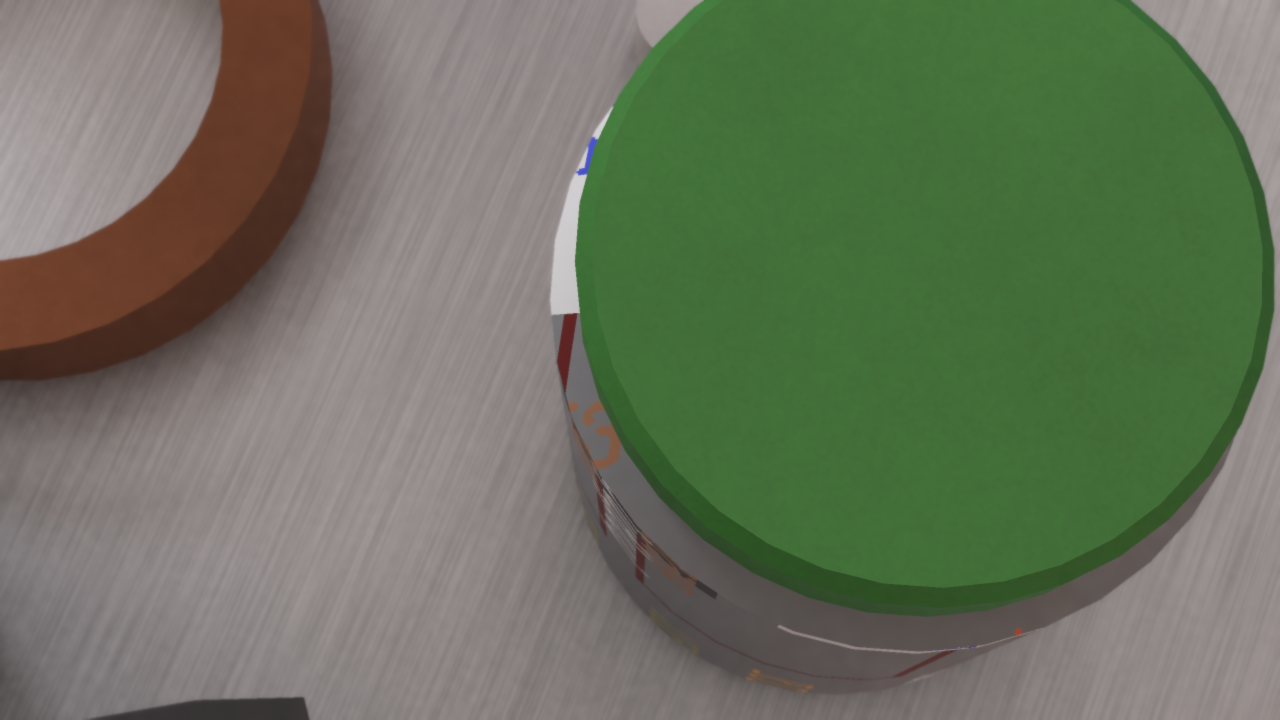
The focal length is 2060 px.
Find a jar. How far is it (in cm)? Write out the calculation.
Position in the image: (903, 324)
Edge pixels: (555, 347), (1266, 347)
Size in pixels = 1266 - 555 = 711 px
Physical size ≈ 8.3 cm
Depth = focal length · physical size / size in pixels = 2060 · 8.3 / 711 = 24.0 cm
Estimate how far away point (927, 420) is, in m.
0.229
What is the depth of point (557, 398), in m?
0.355
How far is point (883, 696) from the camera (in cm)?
34.5
